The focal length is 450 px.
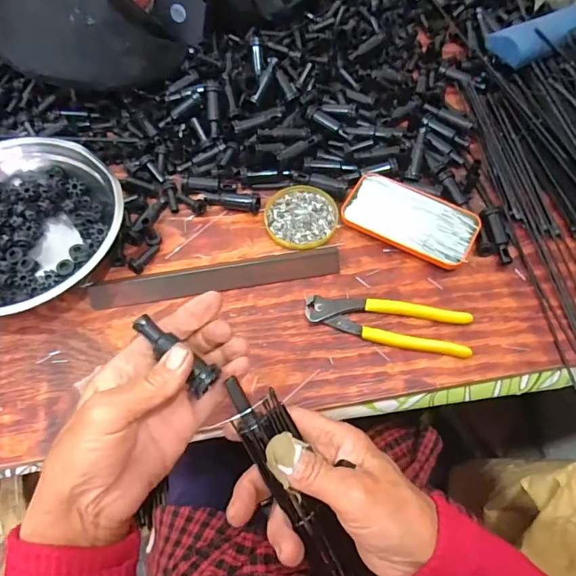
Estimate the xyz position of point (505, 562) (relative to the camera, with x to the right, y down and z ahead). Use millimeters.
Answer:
(134, 169, 274)

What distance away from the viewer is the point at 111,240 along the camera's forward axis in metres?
0.457

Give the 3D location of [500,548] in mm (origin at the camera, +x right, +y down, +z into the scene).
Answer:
(132, 162, 276)

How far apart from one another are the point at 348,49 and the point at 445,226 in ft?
1.019

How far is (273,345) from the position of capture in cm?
45.2

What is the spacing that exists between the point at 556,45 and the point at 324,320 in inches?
18.47

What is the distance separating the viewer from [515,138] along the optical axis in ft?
1.847

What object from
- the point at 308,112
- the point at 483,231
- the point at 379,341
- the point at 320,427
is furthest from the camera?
the point at 308,112

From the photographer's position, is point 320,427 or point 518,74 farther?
point 518,74

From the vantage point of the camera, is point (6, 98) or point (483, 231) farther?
point (6, 98)

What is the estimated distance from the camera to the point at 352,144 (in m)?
0.553

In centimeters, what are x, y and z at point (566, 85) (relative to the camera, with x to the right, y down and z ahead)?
(34.7, -25.2, 55.4)

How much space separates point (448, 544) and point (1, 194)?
22.31 inches

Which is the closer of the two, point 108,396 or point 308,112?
point 108,396

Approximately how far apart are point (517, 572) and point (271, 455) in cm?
16.7

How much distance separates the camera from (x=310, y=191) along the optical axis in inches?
21.19

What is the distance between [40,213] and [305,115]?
0.342 m

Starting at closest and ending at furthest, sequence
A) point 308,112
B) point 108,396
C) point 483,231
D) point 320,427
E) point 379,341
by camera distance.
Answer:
point 108,396
point 320,427
point 379,341
point 483,231
point 308,112

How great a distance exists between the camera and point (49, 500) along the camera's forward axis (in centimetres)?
25.0

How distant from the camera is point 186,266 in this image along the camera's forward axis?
49.6 centimetres

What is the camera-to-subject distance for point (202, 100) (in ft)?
1.850

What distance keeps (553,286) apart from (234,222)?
35.7 cm

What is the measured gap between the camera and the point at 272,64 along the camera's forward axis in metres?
0.584
